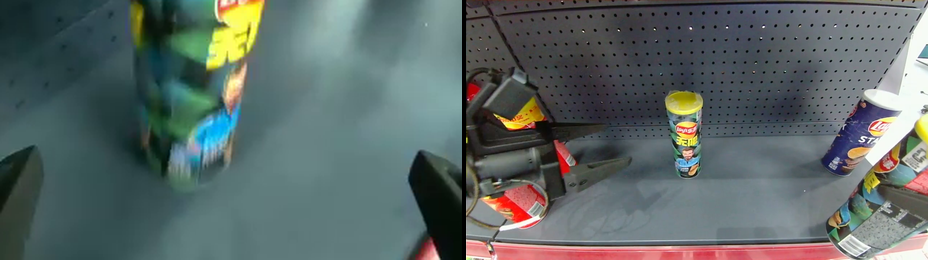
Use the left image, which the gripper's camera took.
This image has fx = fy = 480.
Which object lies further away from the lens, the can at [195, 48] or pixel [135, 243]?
Pixel [135, 243].
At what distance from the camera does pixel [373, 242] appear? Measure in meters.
0.326m.
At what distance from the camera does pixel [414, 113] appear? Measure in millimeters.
408mm.
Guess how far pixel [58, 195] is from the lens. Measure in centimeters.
32.8cm.
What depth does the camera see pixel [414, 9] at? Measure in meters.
0.504m.
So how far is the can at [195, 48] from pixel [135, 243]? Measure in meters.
0.142m.
